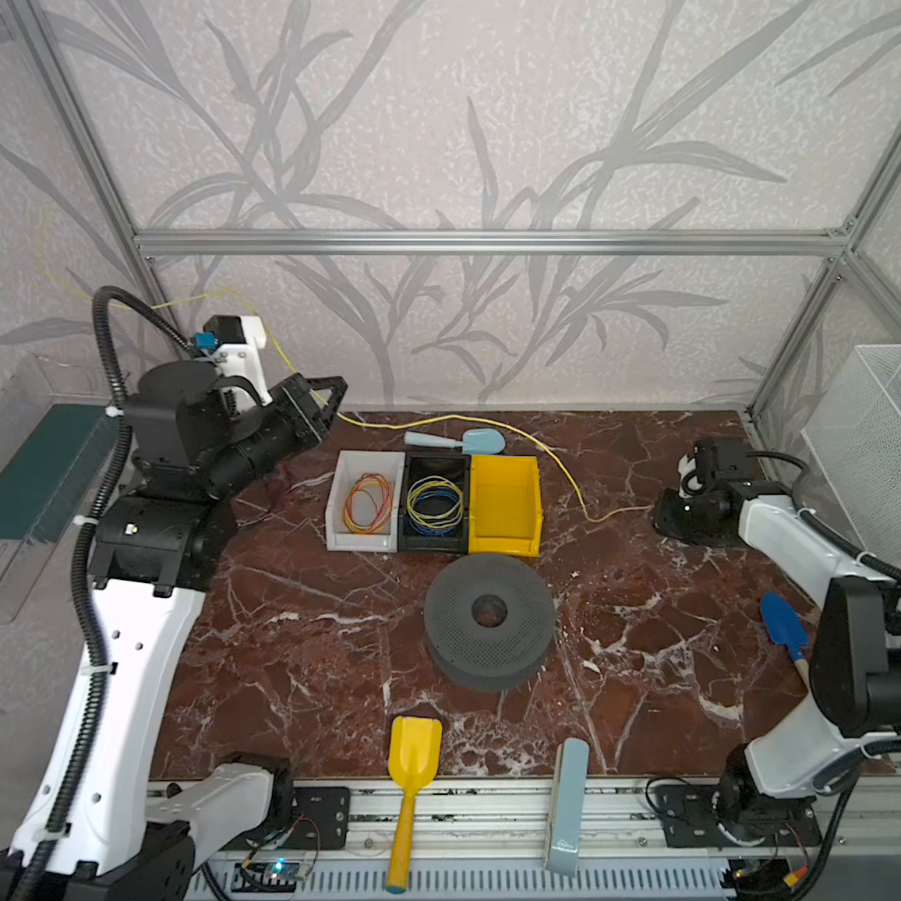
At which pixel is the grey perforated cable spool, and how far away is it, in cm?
(524, 637), 84.7 cm
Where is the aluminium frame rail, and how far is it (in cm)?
(817, 245), 96.7 cm
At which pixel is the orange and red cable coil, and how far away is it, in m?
(367, 507), 1.013 m
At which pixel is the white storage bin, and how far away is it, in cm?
(365, 503), 103.9 cm
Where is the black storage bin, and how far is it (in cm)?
(448, 464), 108.1 cm
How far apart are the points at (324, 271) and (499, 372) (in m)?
0.41
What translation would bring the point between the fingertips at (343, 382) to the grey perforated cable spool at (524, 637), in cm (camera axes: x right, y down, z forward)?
22.1, 34.7, 22.6
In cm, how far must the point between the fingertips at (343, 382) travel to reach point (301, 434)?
10.3
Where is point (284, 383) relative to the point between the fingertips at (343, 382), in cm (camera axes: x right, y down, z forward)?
-3.2, 1.4, -10.2
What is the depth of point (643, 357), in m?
1.19
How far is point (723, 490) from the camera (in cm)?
70.9
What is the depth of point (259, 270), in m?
1.03
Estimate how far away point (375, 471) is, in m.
1.06
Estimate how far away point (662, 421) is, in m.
1.23
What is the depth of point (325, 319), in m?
1.11
